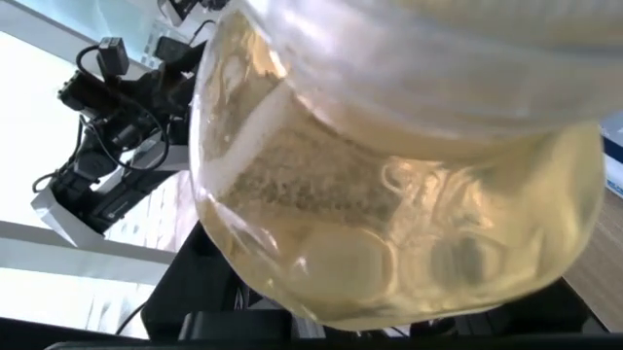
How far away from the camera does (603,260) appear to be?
0.942 feet

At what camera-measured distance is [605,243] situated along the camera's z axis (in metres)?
0.29
